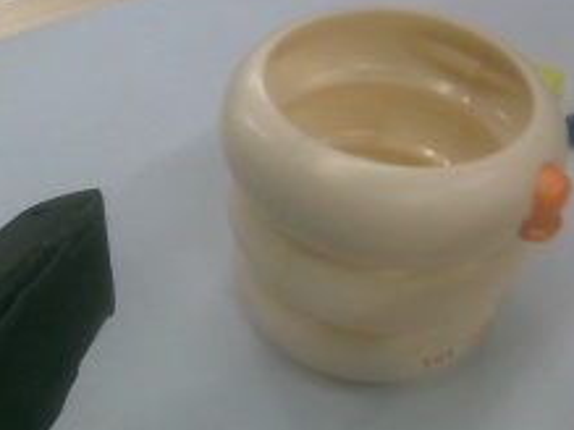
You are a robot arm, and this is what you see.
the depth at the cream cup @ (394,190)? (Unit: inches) Close to 5.3 in.
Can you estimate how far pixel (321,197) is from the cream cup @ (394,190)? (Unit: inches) Around 0.7 in.
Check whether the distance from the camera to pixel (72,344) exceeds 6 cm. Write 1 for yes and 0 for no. 1
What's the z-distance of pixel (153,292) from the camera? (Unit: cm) Looks like 22.9 cm.
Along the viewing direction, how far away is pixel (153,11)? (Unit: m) About 0.368 m from the camera.
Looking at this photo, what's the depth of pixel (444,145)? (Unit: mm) It's 212 mm away.
